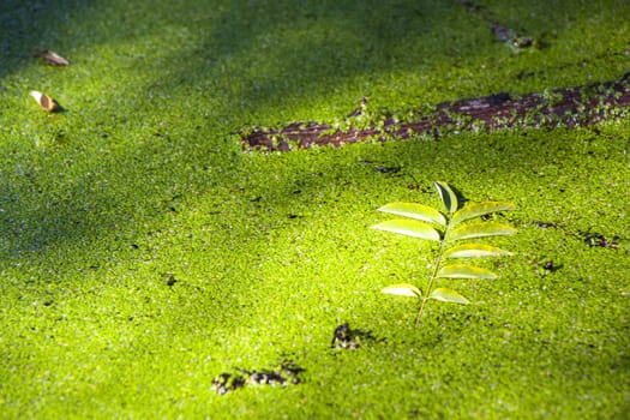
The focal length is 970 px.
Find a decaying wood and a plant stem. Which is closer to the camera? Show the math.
Decaying wood: pixel (461, 119), depth ≈ 97.1 cm
Plant stem: pixel (432, 277), depth ≈ 80.6 cm
Comparison: 80.6 < 97.1
Closer to the camera: plant stem
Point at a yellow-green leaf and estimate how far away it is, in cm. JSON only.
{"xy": [474, 251], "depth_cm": 81.5}
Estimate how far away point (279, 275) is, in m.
0.82
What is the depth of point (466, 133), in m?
0.96
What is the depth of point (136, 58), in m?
1.10
